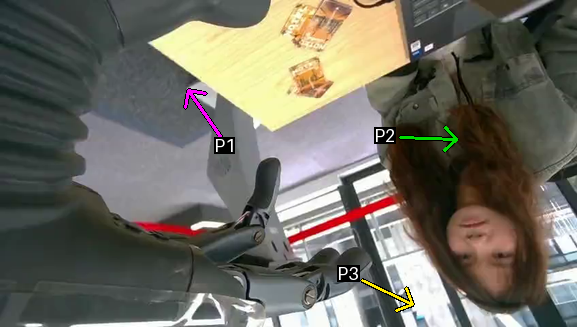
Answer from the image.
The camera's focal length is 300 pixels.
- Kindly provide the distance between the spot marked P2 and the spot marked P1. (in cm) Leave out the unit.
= 133
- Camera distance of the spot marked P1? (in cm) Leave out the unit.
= 158
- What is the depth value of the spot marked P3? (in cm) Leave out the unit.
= 322
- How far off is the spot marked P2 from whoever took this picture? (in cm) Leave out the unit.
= 72
